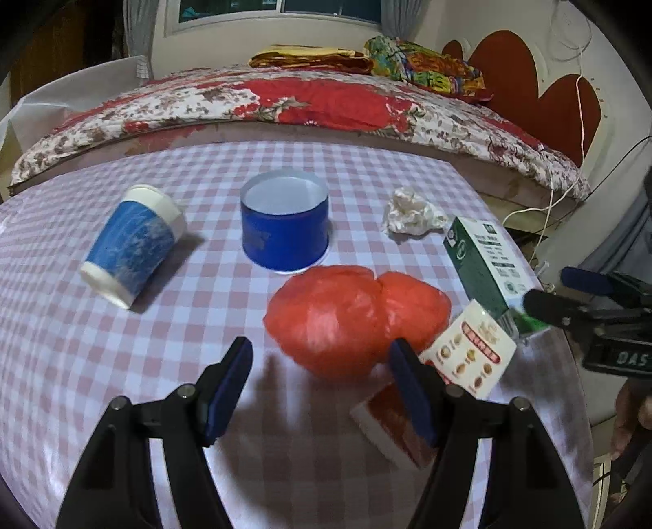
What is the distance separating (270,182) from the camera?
0.192m

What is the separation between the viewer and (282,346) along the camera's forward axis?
0.123m

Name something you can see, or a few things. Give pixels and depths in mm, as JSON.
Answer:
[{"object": "red bag", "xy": [351, 318], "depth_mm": 121}, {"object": "table", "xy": [122, 366], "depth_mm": 128}]

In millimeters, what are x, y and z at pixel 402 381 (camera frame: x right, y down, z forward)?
(35, 43, 94)

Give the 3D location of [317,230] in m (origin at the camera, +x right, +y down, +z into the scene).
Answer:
(-0.001, -0.036, 0.187)

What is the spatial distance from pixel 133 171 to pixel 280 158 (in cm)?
24.2

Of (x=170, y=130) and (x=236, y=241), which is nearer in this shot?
(x=236, y=241)

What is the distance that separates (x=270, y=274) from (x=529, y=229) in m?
0.850

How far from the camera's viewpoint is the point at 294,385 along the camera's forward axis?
0.467 feet

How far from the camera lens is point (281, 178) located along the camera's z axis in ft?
0.650

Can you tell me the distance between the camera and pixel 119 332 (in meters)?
0.144

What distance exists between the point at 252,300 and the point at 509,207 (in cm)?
72.3

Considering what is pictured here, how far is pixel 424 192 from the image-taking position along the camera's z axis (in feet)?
0.981

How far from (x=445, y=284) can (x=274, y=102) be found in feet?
1.276

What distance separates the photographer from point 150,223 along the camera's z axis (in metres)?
0.152

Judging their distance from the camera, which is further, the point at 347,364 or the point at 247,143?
the point at 247,143

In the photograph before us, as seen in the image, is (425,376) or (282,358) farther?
(282,358)

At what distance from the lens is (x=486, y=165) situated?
42.5 cm
